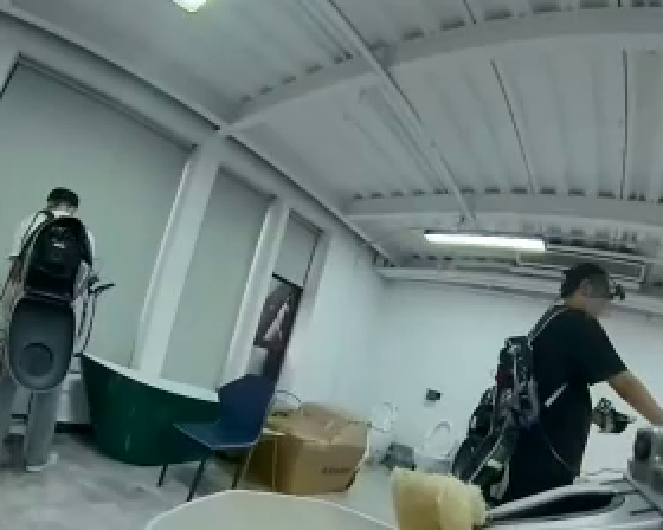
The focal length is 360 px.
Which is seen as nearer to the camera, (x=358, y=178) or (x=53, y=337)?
(x=53, y=337)

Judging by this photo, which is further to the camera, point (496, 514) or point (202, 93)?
point (202, 93)

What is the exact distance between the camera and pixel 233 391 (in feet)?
7.023

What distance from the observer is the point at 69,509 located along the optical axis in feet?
3.608

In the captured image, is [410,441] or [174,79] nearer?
[174,79]

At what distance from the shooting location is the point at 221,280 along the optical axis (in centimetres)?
327.1

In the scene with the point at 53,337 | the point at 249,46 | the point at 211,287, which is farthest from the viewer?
the point at 211,287

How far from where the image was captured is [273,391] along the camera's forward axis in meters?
2.038

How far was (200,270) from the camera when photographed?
10.127 feet

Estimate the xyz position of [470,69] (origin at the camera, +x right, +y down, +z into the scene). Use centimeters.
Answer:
(84.9, -120.2, 217.2)

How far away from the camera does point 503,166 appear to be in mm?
2951

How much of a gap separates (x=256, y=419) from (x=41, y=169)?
7.598 feet

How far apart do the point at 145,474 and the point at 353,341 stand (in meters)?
3.415

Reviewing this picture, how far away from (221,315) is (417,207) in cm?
217.9

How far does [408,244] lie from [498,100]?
2683 mm

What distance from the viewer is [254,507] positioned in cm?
30.3

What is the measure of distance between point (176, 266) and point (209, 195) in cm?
70.3

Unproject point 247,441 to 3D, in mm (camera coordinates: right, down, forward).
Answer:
(-480, 1035, 1886)

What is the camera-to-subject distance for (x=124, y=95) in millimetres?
2455

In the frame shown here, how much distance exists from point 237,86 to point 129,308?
1966 millimetres

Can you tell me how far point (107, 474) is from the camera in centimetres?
158.3

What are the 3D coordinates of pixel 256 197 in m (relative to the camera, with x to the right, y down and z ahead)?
(-0.727, -0.694, 3.638)

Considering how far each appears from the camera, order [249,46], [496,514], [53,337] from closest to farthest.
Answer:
[496,514], [53,337], [249,46]
